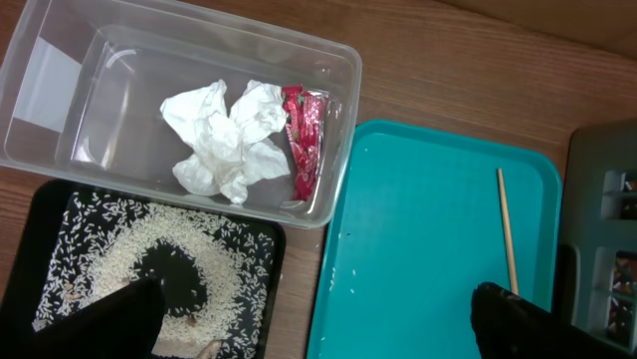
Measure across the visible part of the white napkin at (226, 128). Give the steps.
Real span ~ 14.9 cm
Endpoints: (217, 81), (241, 203)
Apparent span = sqrt((241 - 217)**2 + (203 - 81)**2) = 124 px
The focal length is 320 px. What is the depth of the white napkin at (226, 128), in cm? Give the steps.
Distance from the camera = focal length * real span / apparent span = 320 * 14.9 / 124 = 38.5 cm
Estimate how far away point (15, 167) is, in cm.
29.6
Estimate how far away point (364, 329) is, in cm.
39.7
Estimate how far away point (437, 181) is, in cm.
42.8
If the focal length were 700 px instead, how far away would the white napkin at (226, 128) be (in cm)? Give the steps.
Distance from the camera = focal length * real span / apparent span = 700 * 14.9 / 124 = 84.1 cm
